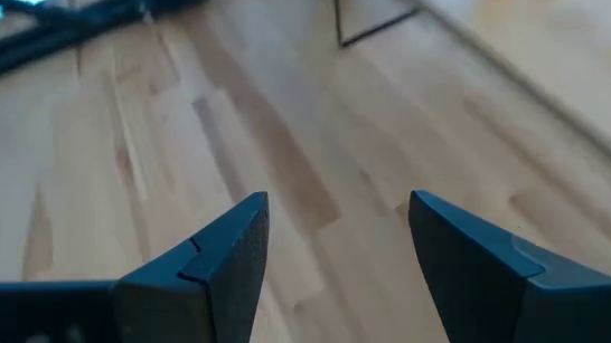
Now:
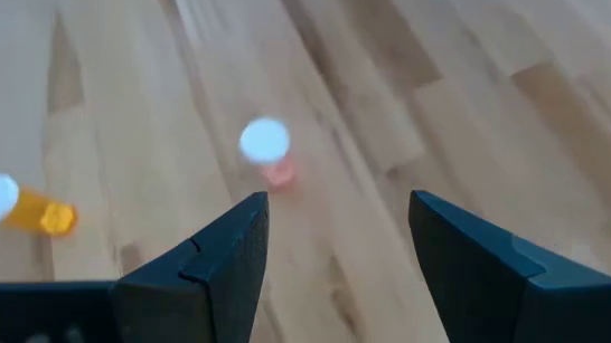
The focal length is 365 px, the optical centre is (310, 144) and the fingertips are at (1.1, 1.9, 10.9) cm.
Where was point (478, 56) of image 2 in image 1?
[369, 194]
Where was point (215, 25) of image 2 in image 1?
[161, 183]
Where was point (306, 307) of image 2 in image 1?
out of view
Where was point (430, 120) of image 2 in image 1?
[329, 256]
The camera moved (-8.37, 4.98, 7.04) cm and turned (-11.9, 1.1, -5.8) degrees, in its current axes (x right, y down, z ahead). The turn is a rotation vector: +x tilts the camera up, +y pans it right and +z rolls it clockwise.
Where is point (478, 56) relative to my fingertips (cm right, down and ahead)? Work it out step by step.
Match in image 1: (369, 194)
Lens distortion: small
With the camera's turn undone = (369, 194) rotated by (11.9, -1.1, 5.8) degrees = (360, 123)
Parallax in x = 360 − 478 = -118 px
Pixels from centre = 360 − 310 = 50 px
Depth = (focal length × move right − pixels from centre × move ahead) ÷ parallax = (365 × (-8.37) − 50 × 7.04) ÷ (-118) = (-3055.05 − 352) ÷ (-118) = -3407.05 ÷ (-118) = 28.9 cm
Right of the camera = (x − centre x) × depth ÷ focal length = (478 − 310) × 28.9 ÷ 365 = 13.3 cm
Down from the camera = (y − centre y) × depth ÷ focal length = (56 − 144) × 28.9 ÷ 365 = -7.0 cm
Offset = (right, down, depth) − fingertips = (13.3, -7.0, 28.9) − (1.1, 1.9, 10.9) = (12.2, -8.9, 18.0) cm
Would closing now pinch that exact spot? no
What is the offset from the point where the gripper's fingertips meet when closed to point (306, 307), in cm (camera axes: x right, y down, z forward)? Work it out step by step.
Match in image 1: out of view, so can't triangulate
Depth ≈ 22.2 cm
Right of the camera = (x − centre x) × depth ÷ focal length = (306 − 310) × 22.2 ÷ 365 = -0.2 cm
Down from the camera = (y − centre y) × depth ÷ focal length = (307 − 144) × 22.2 ÷ 365 = 9.9 cm
Offset = (right, down, depth) − fingertips = (-0.2, 9.9, 22.2) − (1.1, 1.9, 10.9) = (-1.3, 8.0, 11.3) cm
Would closing now pinch that exact spot? no
